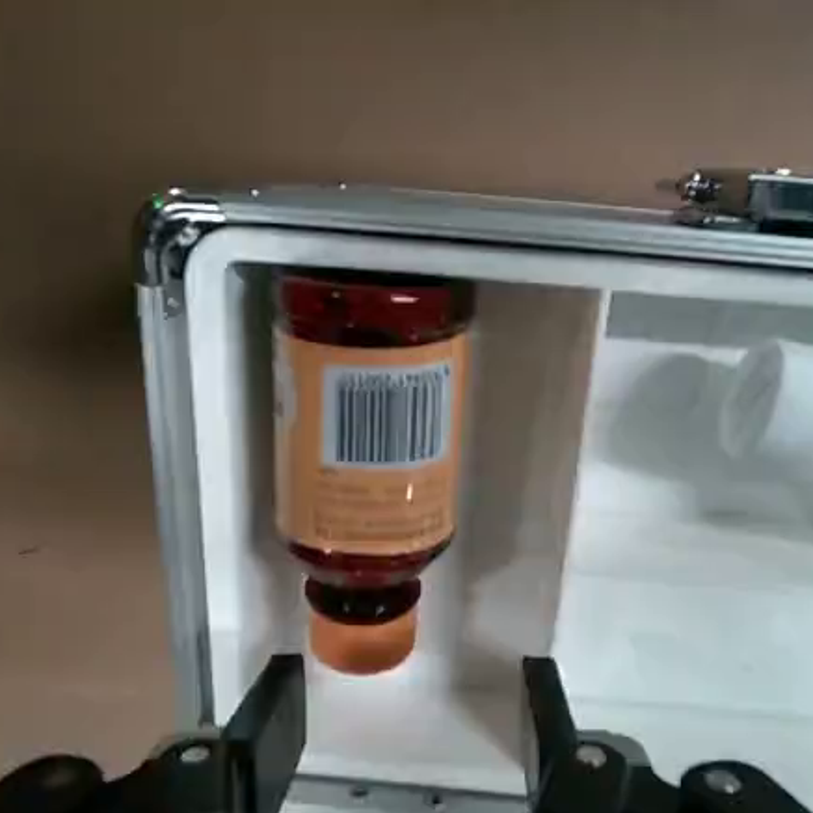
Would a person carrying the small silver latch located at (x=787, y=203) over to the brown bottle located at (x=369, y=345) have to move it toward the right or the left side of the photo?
left

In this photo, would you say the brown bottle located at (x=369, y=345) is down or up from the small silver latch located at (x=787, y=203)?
down

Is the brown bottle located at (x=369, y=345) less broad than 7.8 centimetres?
yep

